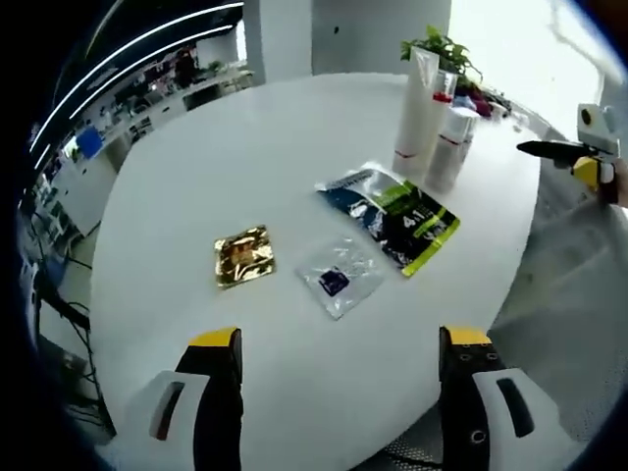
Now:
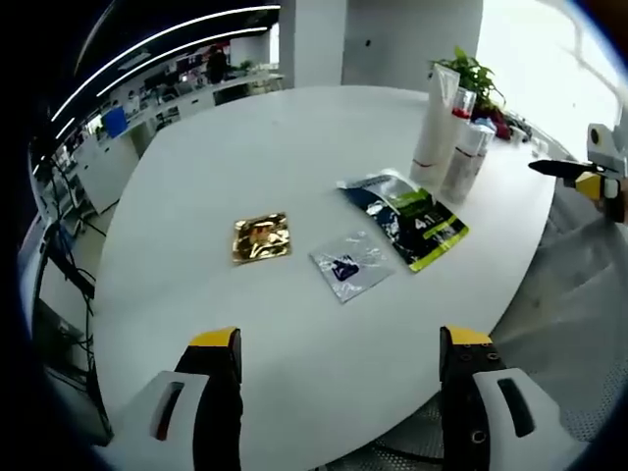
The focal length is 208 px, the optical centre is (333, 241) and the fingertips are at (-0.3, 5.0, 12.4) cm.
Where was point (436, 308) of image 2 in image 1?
[431, 312]
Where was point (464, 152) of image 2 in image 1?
[449, 140]
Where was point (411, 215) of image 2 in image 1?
[398, 212]
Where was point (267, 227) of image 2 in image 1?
[248, 244]
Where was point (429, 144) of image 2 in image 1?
[411, 133]
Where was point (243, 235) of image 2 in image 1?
[225, 256]
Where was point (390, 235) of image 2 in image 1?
[377, 237]
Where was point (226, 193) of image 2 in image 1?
[203, 210]
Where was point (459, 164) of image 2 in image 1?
[445, 152]
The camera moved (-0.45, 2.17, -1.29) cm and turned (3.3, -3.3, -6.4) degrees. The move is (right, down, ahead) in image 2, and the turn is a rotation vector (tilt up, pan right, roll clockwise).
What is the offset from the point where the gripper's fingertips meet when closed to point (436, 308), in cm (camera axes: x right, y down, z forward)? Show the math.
Match in image 1: (431, 312)
Lens distortion: large, but it mostly cancels out here
Without the rotation = (431, 312) rotated by (-3.3, 3.3, 6.4) degrees = (439, 340)
Disparity in y = 340 − 308 = 32 px
Pixels from centre = 340 − 241 = 99 px
Depth = (focal length × move down − pixels from centre × move ahead) / disparity = (208 × 2.17 − 99 × (-1.29)) / 32 = (451.36 − (-127.71)) / 32 = 579.07 / 32 = 18.1 cm
Right of the camera ≈ 10.1 cm
Down from the camera ≈ 6.6 cm
From the fingertips = (right, down, depth) − fingertips = (10.1, 6.6, 18.1) − (-0.3, 5.0, 12.4) = (10.4, 1.6, 5.7) cm
Between the fingers? no
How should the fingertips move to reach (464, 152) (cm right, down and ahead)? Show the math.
Match in image 1: (449, 140)
Lens distortion: too large to triangulate
Depth by eye ≈ 21.5 cm
Right of the camera ≈ 17.1 cm
Down from the camera ≈ -11.7 cm
From the fingertips = (right, down, depth) − fingertips = (17.1, -11.7, 21.5) − (-0.3, 5.0, 12.4) = (17.4, -16.7, 9.1) cm
Between the fingers? no
